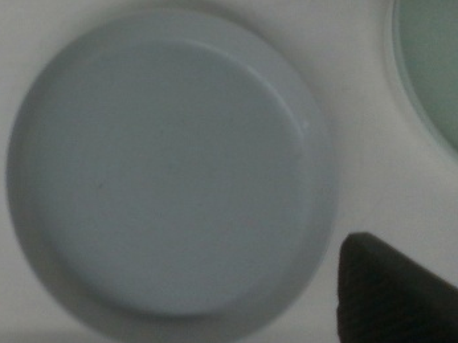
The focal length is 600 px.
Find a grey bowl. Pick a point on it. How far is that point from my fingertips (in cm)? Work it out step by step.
Where the fingertips would meet: at (167, 276), depth ≈ 11.9 cm
Grey bowl: at (168, 168), depth ≈ 33.3 cm
Forward = object depth − fingertip depth = 33.3 − 11.9 = 21.4 cm
Right of the fingertips ≈ 0.8 cm
Down from the fingertips ≈ -0.9 cm
Total distance = √(forward² + right² + down²) = √(21.4² + 0.8² + (-0.9)²) = 21.4 cm
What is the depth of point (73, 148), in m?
0.33
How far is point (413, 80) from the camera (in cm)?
37.0
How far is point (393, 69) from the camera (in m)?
0.37
